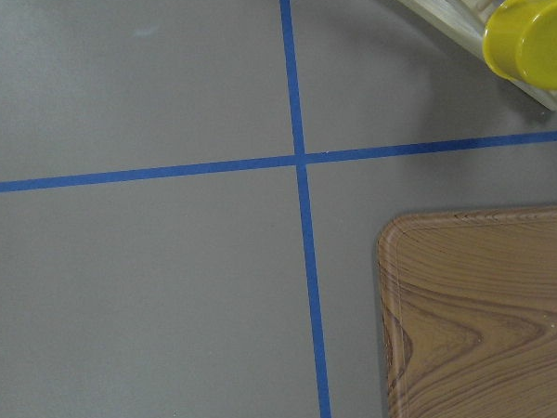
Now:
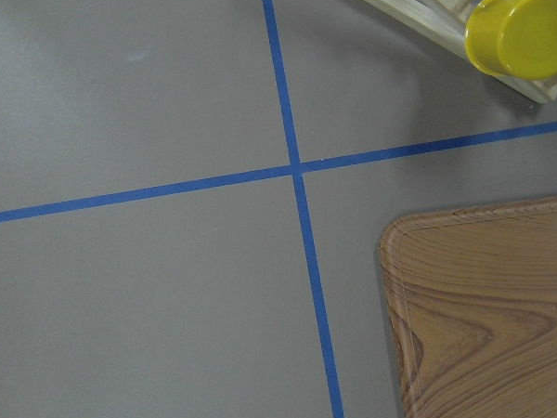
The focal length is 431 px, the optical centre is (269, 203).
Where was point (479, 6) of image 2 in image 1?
[501, 6]
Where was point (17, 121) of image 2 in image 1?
[18, 90]
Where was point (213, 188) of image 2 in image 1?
[216, 173]
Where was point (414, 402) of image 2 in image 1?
[399, 398]
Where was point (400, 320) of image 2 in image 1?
[393, 317]
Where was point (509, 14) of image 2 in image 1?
[532, 19]
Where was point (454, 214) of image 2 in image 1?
[455, 216]
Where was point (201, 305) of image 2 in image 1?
[197, 289]
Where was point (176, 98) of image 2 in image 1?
[183, 78]
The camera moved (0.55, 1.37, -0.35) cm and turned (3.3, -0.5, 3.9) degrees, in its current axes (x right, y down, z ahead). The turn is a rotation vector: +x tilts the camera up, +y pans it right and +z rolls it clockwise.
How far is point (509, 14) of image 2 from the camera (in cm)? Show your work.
Match in image 1: (532, 19)
Lens distortion: small
Corrected for the turn = (532, 19) rotated by (-3.3, 0.5, -3.9) degrees = (519, 30)
Shift in y = 30 − 14 = 16 px
Pixels from centre = 30 − 203 = -173 px
Depth = (focal length × move down − pixels from centre × move ahead) / shift = (431 × 1.37 − (-173) × (-0.35)) / 16 = (590.47 − 60.55) / 16 = 529.92 / 16 = 33.1 cm
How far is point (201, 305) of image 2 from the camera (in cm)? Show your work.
Match in image 1: (197, 289)
Lens distortion: small
Corrected for the turn = (197, 289) rotated by (-3.3, 0.5, -3.9) degrees = (207, 320)
Shift in y = 320 − 305 = 15 px
Pixels from centre = 320 − 203 = 117 px
Depth = (focal length × move down − pixels from centre × move ahead) / shift = (431 × 1.37 − 117 × (-0.35)) / 15 = (590.47 − (-40.95)) / 15 = 631.42 / 15 = 42.1 cm
